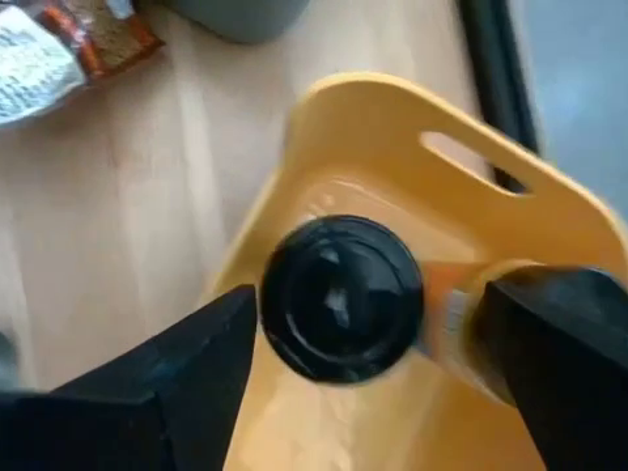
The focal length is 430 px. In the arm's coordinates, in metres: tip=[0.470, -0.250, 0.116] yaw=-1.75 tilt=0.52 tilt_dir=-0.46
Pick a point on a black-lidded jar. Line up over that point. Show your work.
Black-lidded jar: pixel (343, 285)
Going straight down, the gripper lands at: (364, 309)
Gap right in the picture ≈ -0.005 m
Gap up in the picture ≈ 0.006 m
Picture right, in the arm's axes = (cos(yaw), sin(yaw)) = (cos(-1.75), sin(-1.75)) = (-0.178, -0.984)
Picture up, in the arm's axes = (-sin(yaw), cos(yaw)) = (0.984, -0.178)
Move = gap right · picture right + gap up · picture up = -0.005 · (-0.178, -0.984) + 0.006 · (0.984, -0.178) = (0.007, 0.004) m
New position = tip + move = (0.470, -0.250) + (0.007, 0.004) = (0.477, -0.246) m
Distance to move = √(0.007² + 0.004²) = 0.008 m
Lined up before moving (within 0.02 m)? 0.008 < 0.02, so yes
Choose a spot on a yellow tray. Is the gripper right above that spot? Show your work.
Yellow tray: pixel (412, 420)
Going straight down, the gripper lands at: (364, 309)
Gap right in the picture ≈ 0.053 m
Gap up in the picture ≈ -0.059 m
Picture right, in the arm's axes = (cos(yaw), sin(yaw)) = (cos(-1.75), sin(-1.75)) = (-0.178, -0.984)
Picture up, in the arm's axes = (-sin(yaw), cos(yaw)) = (0.984, -0.178)
Move = gap right · picture right + gap up · picture up = 0.053 · (-0.178, -0.984) + (-0.059) · (0.984, -0.178) = (-0.067, -0.042) m
New position = tip + move = (0.470, -0.250) + (-0.067, -0.042) = (0.403, -0.292) m
Distance to move = √((-0.067)² + (-0.042)²) = 0.079 m
Lined up (within 0.02 m)? 0.079 ≥ 0.02, so no
